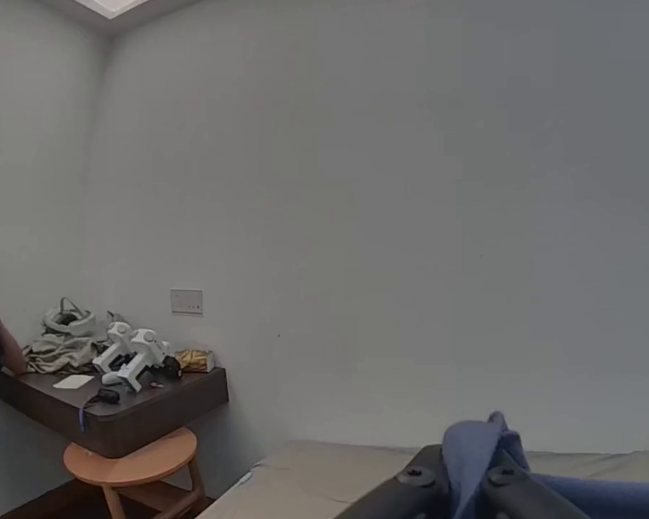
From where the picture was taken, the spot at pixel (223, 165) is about 158 cm away.
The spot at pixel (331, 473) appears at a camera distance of 117 cm.
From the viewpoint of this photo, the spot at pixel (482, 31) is 118 cm away.
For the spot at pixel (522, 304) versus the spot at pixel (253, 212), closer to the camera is the spot at pixel (522, 304).
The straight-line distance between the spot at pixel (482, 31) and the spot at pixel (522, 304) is 94 cm.
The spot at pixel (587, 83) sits 104 cm from the camera.
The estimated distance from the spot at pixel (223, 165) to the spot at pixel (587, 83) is 135 cm.
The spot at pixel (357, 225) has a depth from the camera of 135 cm.
